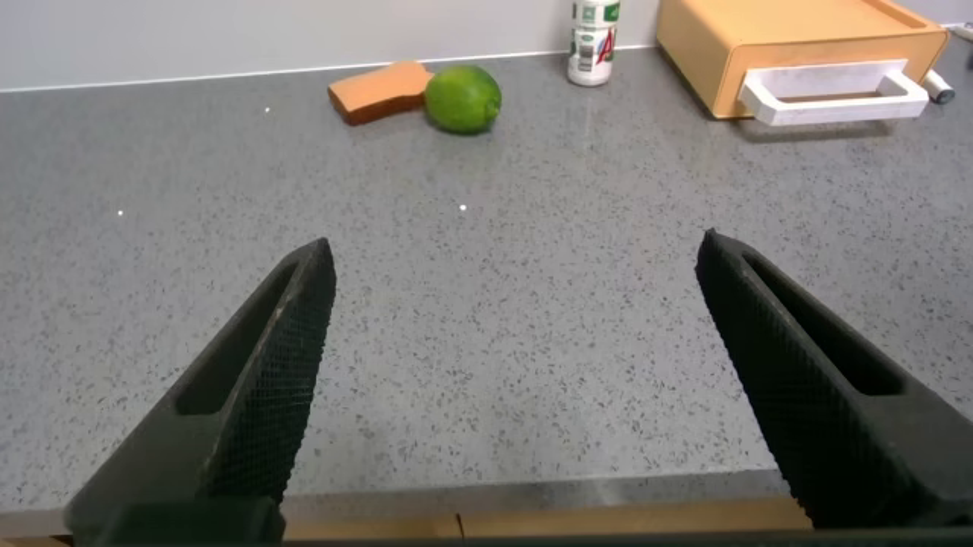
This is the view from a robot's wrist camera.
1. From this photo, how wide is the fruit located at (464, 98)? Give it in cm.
7.8cm
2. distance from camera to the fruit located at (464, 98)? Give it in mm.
475mm
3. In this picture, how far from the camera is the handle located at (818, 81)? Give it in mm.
466mm
